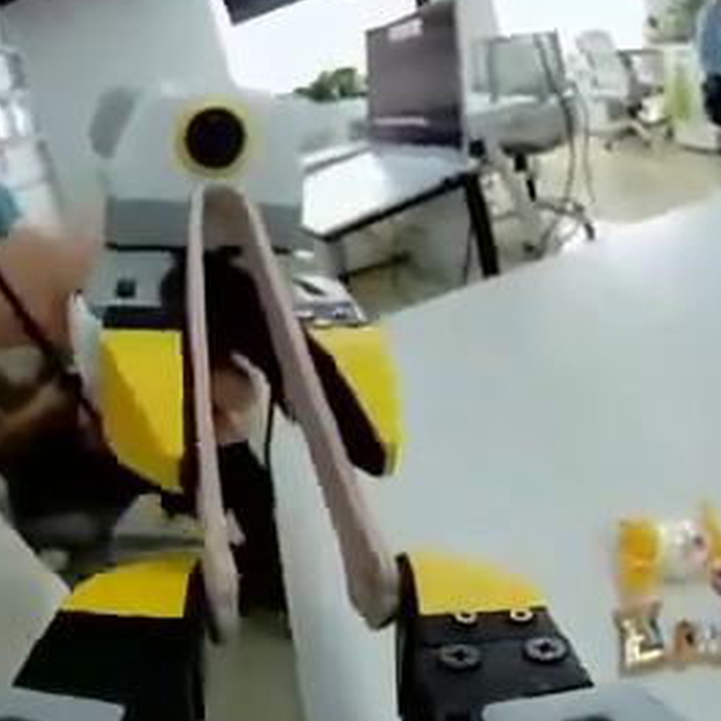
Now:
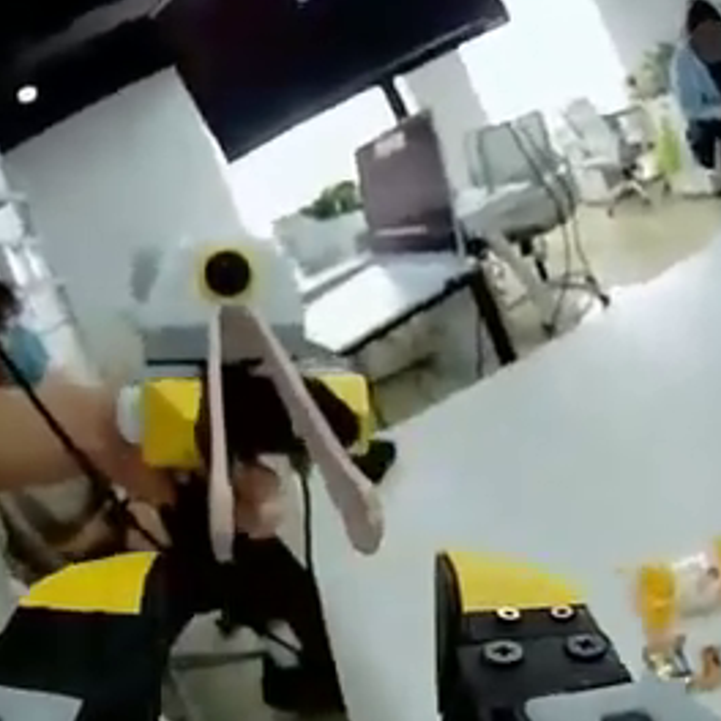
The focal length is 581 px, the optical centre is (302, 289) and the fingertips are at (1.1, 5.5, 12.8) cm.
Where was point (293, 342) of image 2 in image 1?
[279, 229]
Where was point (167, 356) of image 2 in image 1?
[138, 241]
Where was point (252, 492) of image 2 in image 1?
[226, 401]
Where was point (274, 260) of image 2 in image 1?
[272, 125]
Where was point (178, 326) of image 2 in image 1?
[154, 199]
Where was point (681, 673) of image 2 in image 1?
[653, 645]
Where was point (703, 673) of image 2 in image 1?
[674, 650]
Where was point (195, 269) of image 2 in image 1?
[177, 124]
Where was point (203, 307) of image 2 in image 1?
[184, 179]
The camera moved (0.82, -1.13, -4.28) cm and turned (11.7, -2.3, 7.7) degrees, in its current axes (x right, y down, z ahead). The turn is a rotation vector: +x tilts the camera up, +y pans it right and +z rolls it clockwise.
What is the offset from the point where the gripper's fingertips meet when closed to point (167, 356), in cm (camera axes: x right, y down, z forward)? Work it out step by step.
In image 1: (138, 241)
Lens distortion: too large to triangulate
Depth by eye ≈ 26.3 cm
Right of the camera = (x - centre x) × depth / focal length = (167 - 302) × 26.3 / 581 = -6.1 cm
Down from the camera = (y - centre y) × depth / focal length = (356 - 289) × 26.3 / 581 = 3.0 cm
From the fingertips = (right, down, depth) - fingertips = (-6.1, 3.0, 26.3) - (1.1, 5.5, 12.8) = (-7.2, -2.5, 13.5) cm
If I closed now, would that point be between the fingertips? no
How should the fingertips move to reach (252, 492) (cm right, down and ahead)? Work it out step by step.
In image 1: (226, 401)
Lens distortion: too large to triangulate
Depth by eye ≈ 25.0 cm
Right of the camera ≈ -2.3 cm
Down from the camera ≈ 9.2 cm
From the fingertips = (right, down, depth) - fingertips = (-2.3, 9.2, 25.0) - (1.1, 5.5, 12.8) = (-3.4, 3.7, 12.2) cm
If I closed now, would that point be between the fingertips? no
